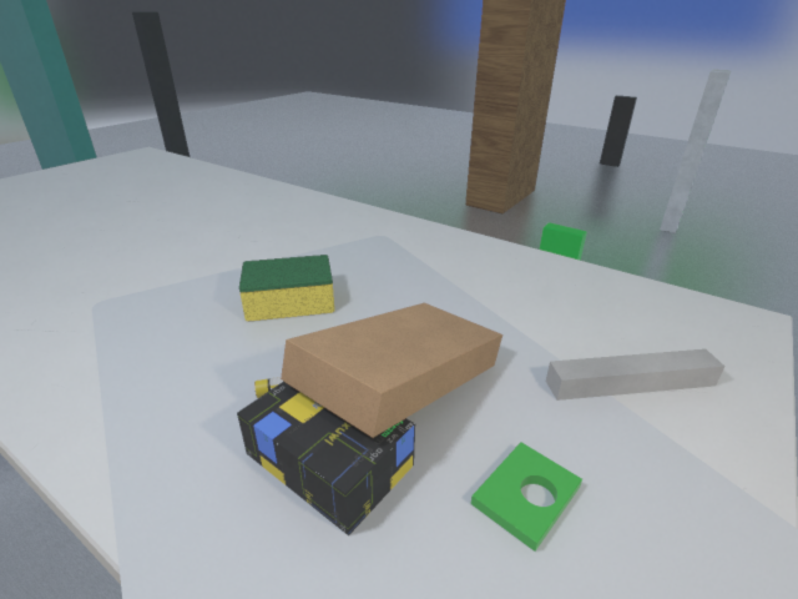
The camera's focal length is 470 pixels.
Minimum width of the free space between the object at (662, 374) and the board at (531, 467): 7 cm
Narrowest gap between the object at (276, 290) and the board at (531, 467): 24 cm
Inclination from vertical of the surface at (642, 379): 1 degree
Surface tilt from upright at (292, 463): 1 degree
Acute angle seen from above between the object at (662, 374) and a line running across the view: 8 degrees
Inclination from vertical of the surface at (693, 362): 88 degrees
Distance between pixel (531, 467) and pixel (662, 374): 15 cm
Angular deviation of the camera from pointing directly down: 58 degrees
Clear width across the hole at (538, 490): 2 cm
